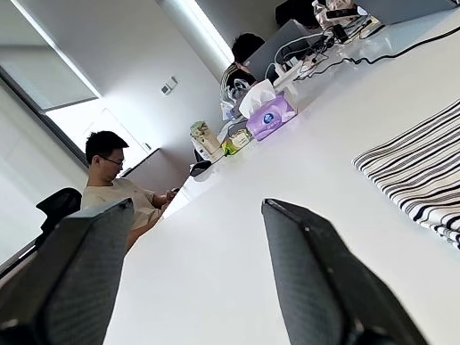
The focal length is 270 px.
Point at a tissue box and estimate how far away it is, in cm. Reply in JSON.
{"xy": [276, 112], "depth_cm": 71.0}
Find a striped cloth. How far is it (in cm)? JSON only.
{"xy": [432, 169], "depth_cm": 22.5}
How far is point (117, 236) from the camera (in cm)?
8.7
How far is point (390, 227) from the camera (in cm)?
21.4
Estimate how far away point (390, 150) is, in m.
0.290
